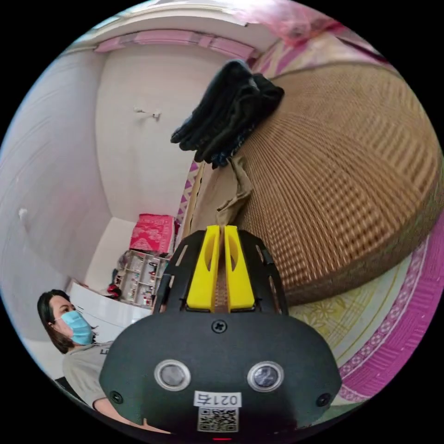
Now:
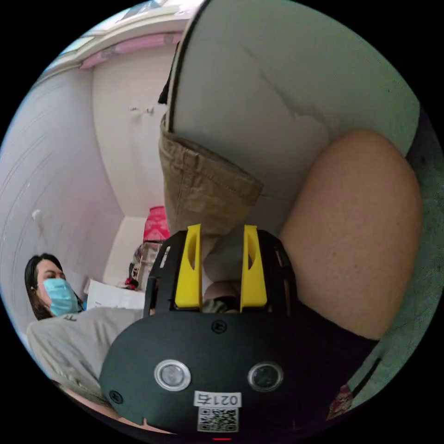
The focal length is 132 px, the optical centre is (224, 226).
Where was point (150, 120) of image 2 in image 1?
[154, 126]
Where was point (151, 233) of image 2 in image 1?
[138, 242]
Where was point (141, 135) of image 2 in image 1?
[142, 140]
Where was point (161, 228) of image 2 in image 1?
[149, 237]
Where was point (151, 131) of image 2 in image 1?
[152, 138]
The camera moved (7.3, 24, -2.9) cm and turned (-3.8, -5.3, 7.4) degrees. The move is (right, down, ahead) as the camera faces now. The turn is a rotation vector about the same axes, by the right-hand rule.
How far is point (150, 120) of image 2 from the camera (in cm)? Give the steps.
In image 1: (154, 126)
Lens distortion: too large to triangulate
Estimated depth ≈ 152.4 cm
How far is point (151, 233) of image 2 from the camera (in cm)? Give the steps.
In image 1: (138, 242)
Lens distortion: too large to triangulate
Estimated depth ≈ 288.3 cm
